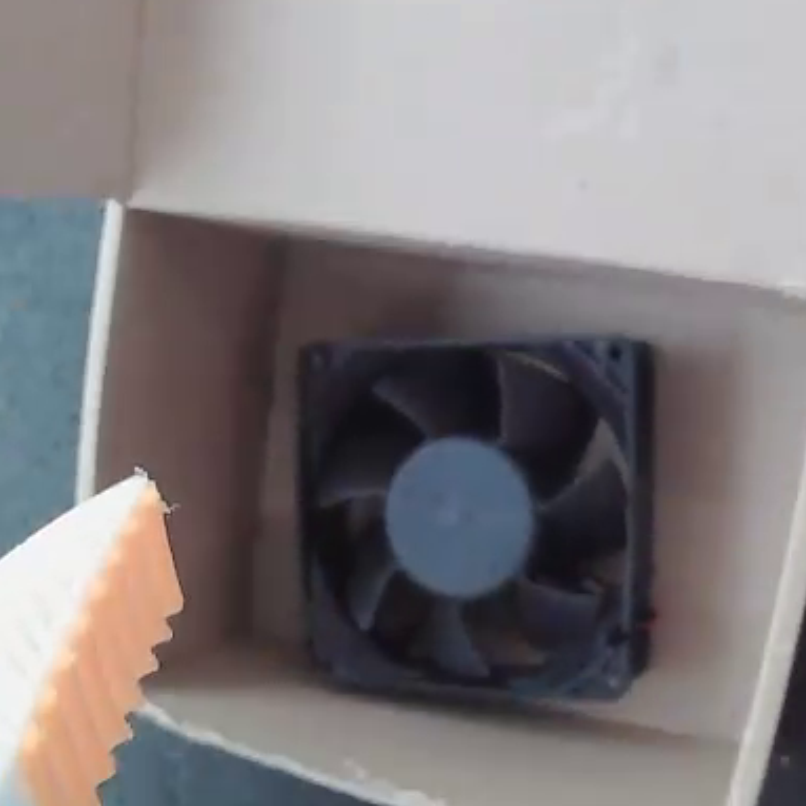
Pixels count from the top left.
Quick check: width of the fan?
Just about 9.5 cm.
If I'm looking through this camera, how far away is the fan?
Close to 30.3 cm.
